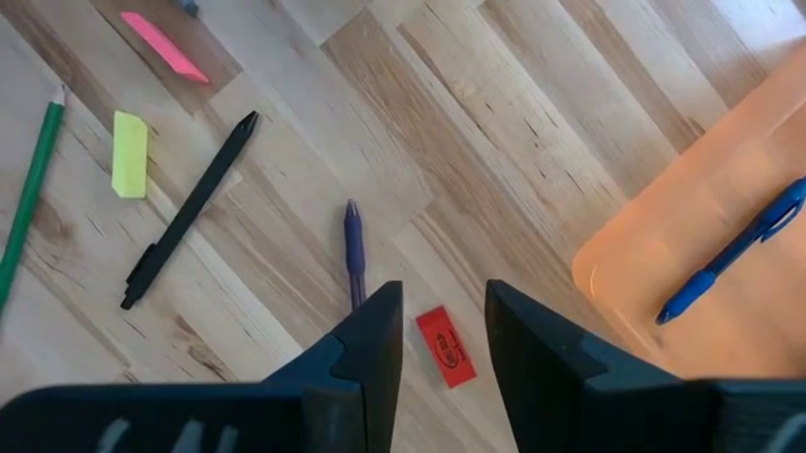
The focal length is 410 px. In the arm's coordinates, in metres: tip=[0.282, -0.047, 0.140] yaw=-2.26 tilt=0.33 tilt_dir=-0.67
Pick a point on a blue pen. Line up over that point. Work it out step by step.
Blue pen: at (731, 253)
Spot straight below the gripper: (429, 249)
Error right in the image ≈ 0.195 m
Error up in the image ≈ -0.002 m
Image right, in the arm's axes = (cos(yaw), sin(yaw)) = (cos(-2.26), sin(-2.26)) = (-0.636, -0.772)
Image up, in the arm's axes = (-sin(yaw), cos(yaw)) = (0.772, -0.636)
Move = error right · image right + error up · image up = 0.195 · (-0.636, -0.772) + (-0.002) · (0.772, -0.636) = (-0.126, -0.149) m
Goal = tip + move = (0.282, -0.047) + (-0.126, -0.149) = (0.156, -0.196) m
Length of the move = √((-0.126)² + (-0.149)²) = 0.195 m
Lined up before the move (within 0.02 m)? 0.195 ≥ 0.02, so no
